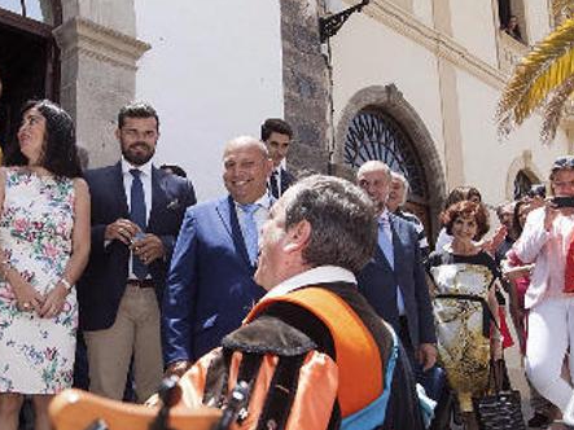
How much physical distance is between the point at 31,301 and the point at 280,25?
519 centimetres

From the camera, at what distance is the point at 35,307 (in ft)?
10.8

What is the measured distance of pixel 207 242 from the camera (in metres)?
3.69

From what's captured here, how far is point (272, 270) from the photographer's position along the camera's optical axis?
7.17 feet

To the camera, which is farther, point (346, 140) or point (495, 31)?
point (495, 31)

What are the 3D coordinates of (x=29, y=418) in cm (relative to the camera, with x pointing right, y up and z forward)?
(-176, -140, 509)

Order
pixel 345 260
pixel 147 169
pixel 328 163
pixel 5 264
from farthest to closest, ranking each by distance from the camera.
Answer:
pixel 328 163
pixel 147 169
pixel 5 264
pixel 345 260

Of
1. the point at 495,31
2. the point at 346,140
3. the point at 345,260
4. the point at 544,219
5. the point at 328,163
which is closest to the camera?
the point at 345,260

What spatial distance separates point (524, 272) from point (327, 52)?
12.6ft

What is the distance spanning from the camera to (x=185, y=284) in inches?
143

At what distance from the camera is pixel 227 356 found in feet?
5.87

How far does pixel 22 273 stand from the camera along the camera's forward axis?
11.0 feet

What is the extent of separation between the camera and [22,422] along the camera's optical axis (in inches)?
210

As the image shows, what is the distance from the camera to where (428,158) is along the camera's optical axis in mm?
11637

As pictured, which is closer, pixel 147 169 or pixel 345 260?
pixel 345 260

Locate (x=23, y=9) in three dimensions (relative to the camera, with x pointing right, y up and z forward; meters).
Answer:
(-2.06, 1.62, 5.98)

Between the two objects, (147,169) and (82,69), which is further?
(82,69)

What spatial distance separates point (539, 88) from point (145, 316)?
7092mm

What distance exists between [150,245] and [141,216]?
0.32 metres

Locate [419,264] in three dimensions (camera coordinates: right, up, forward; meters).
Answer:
(0.76, -0.29, 4.66)

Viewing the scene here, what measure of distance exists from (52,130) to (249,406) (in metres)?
2.35

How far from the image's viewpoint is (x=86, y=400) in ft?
2.94

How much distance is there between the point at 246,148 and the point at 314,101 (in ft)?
13.9
